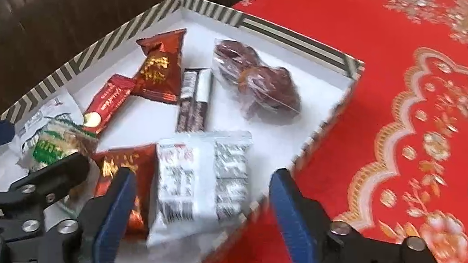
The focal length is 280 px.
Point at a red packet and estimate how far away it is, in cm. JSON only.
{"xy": [144, 183], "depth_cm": 17.0}
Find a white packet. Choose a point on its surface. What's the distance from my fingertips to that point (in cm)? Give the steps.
Where the fingertips would meet: at (204, 184), depth ≈ 12.9 cm
White packet: at (199, 178), depth ≈ 15.9 cm
Ahead = object depth − fingertip depth = 15.9 − 12.9 = 3.0 cm
Right of the fingertips ≈ -0.3 cm
Down from the fingertips ≈ 0.5 cm
Straight-line distance = √(ahead² + right² + down²) = √(3.0² + (-0.3)² + 0.5²) = 3.1 cm
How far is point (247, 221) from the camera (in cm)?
13.9
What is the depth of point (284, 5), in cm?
32.5
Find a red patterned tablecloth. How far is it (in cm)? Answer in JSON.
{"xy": [408, 93], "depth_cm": 20.2}
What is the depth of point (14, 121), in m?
0.234
